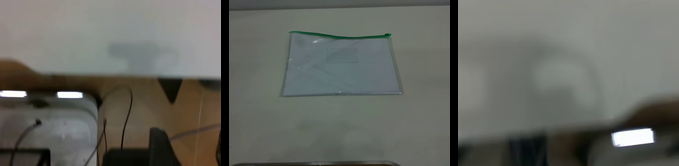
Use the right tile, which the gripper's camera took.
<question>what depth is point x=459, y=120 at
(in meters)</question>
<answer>Looks like 0.445 meters.</answer>
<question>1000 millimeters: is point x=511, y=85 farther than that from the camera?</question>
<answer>no</answer>
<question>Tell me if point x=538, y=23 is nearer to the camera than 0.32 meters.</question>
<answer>no</answer>
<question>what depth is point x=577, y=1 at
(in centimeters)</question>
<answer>Approximately 44.8 centimeters.</answer>
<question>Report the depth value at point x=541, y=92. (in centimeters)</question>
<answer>About 45.2 centimeters from the camera.</answer>
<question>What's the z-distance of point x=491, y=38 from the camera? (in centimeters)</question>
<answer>The depth is 44.2 centimeters.</answer>
